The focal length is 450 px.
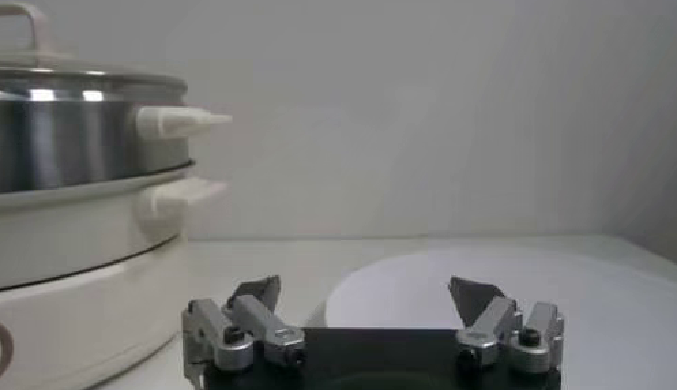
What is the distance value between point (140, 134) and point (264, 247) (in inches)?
13.08

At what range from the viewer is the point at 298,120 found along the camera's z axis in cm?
62.4

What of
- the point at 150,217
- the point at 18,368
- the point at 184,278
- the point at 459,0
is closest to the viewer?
the point at 18,368

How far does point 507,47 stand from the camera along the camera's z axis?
603 millimetres

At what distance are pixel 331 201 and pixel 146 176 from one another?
1.148 feet

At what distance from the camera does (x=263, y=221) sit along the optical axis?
657 mm

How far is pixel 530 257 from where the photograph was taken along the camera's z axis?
1.671ft

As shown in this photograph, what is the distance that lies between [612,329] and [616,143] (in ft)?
1.217

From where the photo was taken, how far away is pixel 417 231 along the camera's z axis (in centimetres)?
66.6

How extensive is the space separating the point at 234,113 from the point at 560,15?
1.530 ft

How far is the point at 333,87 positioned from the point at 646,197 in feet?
1.608

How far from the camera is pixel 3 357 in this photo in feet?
0.903

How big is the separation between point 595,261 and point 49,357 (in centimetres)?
49.7

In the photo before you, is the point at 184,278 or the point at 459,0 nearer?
the point at 184,278

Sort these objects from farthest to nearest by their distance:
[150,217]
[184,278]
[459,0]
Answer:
[459,0] → [184,278] → [150,217]

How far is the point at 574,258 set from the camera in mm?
490

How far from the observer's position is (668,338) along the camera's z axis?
334mm

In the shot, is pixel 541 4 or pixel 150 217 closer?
pixel 150 217

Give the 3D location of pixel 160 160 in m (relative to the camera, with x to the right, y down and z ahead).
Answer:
(-0.139, -0.027, 0.347)

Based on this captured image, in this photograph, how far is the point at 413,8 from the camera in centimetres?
59.0

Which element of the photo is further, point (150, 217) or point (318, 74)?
point (318, 74)

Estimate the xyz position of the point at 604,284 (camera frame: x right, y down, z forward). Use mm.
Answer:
(260, 87, 432)

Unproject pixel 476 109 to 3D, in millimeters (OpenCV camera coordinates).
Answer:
(194, -120, 623)
